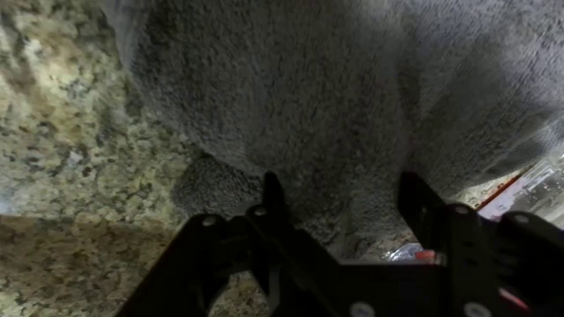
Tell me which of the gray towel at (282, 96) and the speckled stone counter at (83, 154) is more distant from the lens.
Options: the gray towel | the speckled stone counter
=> the speckled stone counter
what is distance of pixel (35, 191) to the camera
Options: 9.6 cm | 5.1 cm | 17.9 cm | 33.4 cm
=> 17.9 cm
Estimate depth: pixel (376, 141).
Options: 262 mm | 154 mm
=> 154 mm
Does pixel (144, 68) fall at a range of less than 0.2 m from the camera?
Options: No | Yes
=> Yes
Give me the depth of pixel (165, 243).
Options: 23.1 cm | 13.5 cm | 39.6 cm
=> 23.1 cm
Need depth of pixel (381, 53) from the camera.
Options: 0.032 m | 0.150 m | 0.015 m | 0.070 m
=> 0.150 m
